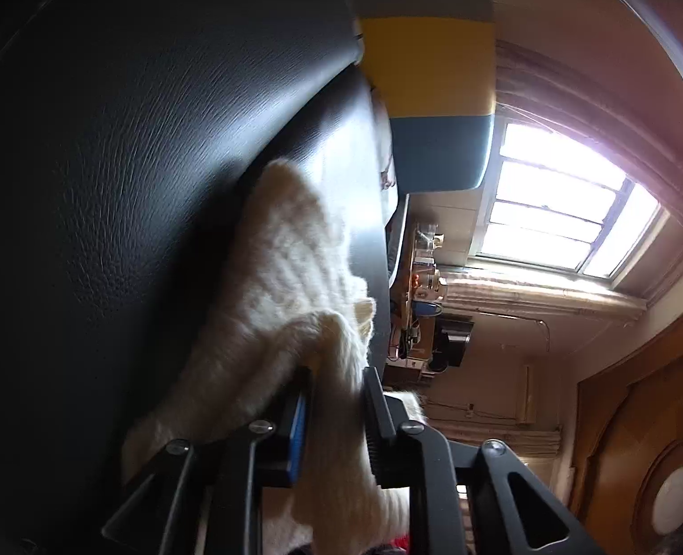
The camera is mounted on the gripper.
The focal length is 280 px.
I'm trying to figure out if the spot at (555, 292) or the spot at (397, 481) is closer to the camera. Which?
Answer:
the spot at (397, 481)
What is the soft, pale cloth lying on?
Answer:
A black leather surface.
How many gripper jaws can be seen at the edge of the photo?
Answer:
Two jaws.
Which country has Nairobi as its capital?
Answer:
Nairobi is the capital of Kenya.
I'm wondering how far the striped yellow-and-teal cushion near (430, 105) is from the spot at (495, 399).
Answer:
317 cm
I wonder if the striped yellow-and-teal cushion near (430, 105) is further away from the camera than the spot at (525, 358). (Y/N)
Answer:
N
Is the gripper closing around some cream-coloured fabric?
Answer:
Yes, cream-coloured fabric is between the gripper's jaws.
